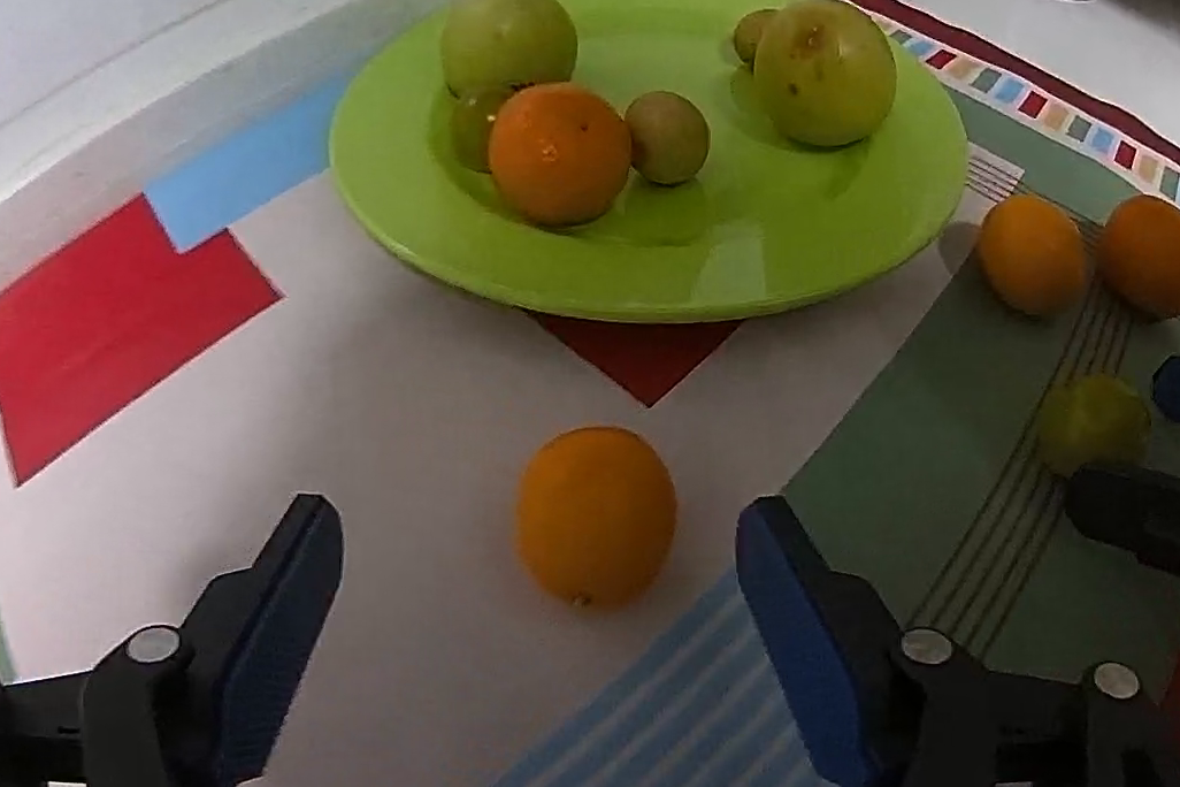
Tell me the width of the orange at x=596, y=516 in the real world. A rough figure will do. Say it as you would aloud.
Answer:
Three centimetres.
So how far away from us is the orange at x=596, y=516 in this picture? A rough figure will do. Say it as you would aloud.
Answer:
Twelve centimetres.
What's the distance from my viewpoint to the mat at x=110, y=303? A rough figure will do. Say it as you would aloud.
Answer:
Twenty-one centimetres.
